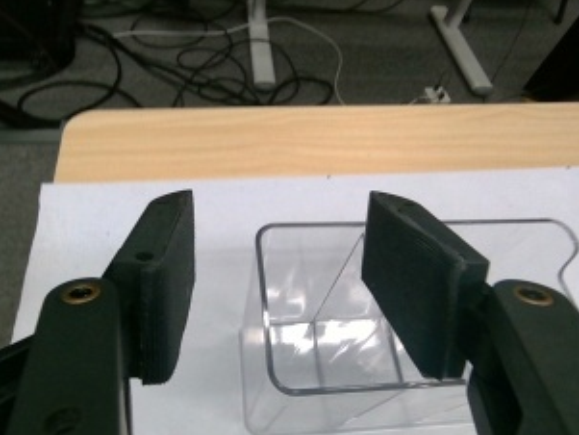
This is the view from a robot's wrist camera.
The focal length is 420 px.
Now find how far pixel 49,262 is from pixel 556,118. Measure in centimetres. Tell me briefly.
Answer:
From pixel 556,118 to pixel 49,262 it is 45.6 cm.
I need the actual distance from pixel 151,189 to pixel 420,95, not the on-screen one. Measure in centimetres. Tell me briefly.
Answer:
The distance of pixel 151,189 from pixel 420,95 is about 125.9 cm.
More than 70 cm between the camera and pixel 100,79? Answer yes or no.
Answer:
yes
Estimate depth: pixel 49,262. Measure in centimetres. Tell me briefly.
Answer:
The distance between the lens and pixel 49,262 is 23.6 cm.
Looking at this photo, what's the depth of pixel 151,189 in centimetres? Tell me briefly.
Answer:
Pixel 151,189 lies at roughly 27.8 cm from the camera.
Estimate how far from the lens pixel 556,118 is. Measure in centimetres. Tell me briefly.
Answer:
In camera coordinates, pixel 556,118 has a depth of 42.3 cm.
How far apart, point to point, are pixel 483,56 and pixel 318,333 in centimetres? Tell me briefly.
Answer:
The distance of pixel 483,56 from pixel 318,333 is about 160.1 cm.
